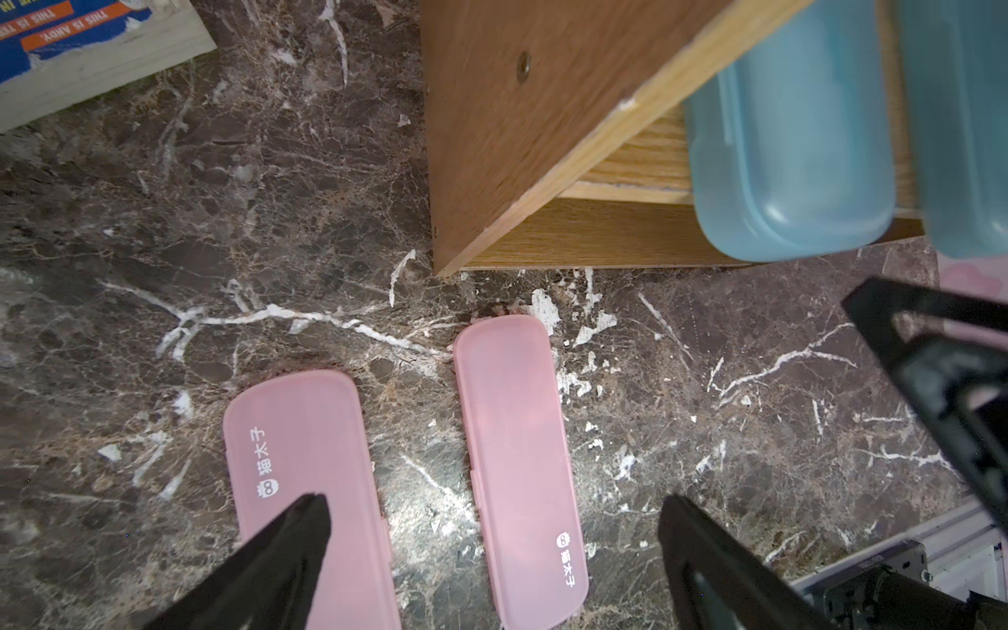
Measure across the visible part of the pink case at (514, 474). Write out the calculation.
Physical size ≈ 7.7 cm
Edge pixels: (472, 481), (570, 465)
Size in the image = √((570 − 472)² + (481 − 465)²) = 99 px
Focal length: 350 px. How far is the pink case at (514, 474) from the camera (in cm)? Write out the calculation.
Distance = focal length × physical size / size in the image = 350 × 7.7 / 99 = 27.2 cm
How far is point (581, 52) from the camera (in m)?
0.09
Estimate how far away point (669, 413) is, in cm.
32.6
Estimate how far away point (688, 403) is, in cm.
33.3
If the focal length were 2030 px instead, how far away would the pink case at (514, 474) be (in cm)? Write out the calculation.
Distance = focal length × physical size / size in the image = 2030 × 7.7 / 99 = 157.9 cm
